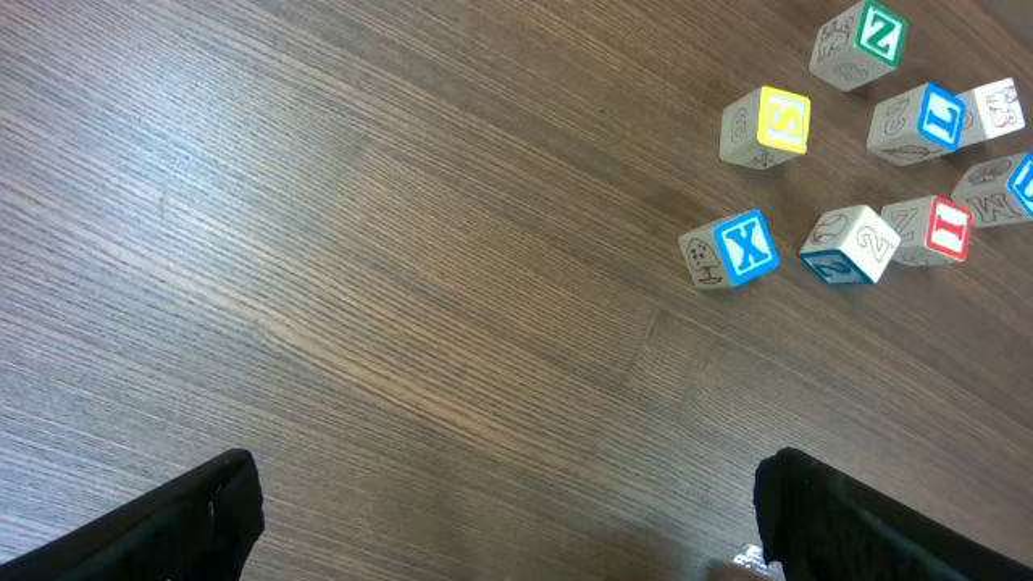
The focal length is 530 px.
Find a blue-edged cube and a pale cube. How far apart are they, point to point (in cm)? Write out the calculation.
Blue-edged cube: at (730, 250), depth ≈ 24.6 cm
Pale cube: at (915, 129), depth ≈ 28.5 cm
Difference in the image plane ≈ 13.8 cm
Depth difference = 28.5 - 24.6 = 3.9 cm
Straight-line distance = sqrt(difference in the image plane^2 + depth difference^2) = sqrt(13.8^2 + 3.9^2) = 14.3 cm
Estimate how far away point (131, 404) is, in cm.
20.8
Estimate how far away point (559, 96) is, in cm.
26.3
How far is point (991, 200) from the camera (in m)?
0.305
